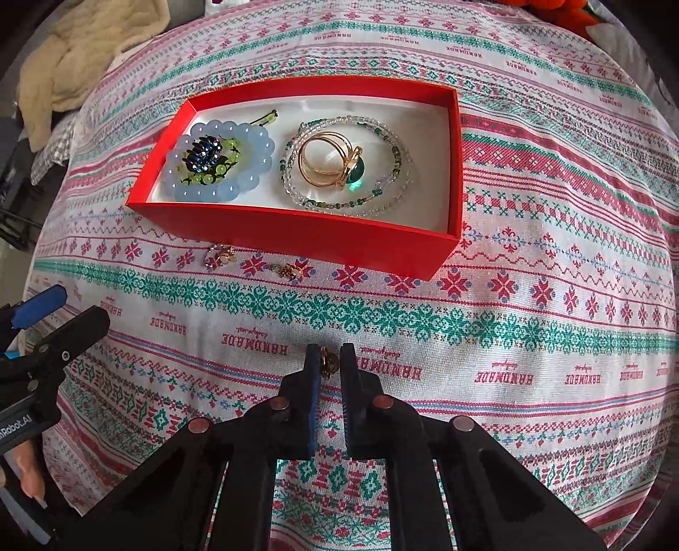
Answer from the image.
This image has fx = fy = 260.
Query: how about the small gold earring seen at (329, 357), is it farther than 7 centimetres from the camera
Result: Yes
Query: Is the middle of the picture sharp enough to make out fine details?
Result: Yes, fairly sharp
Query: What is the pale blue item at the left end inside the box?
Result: A beaded bracelet
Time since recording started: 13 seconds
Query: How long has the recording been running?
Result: 13 seconds
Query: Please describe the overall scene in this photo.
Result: A dark two-jawed gripper reaches in from the bottom over a cloth with red, green and blue patterned bands. An open red box with a white inside holds beaded bracelets and other jewelry. A few small gold-coloured pieces lie on the cloth, one of them at the gripper's tips.
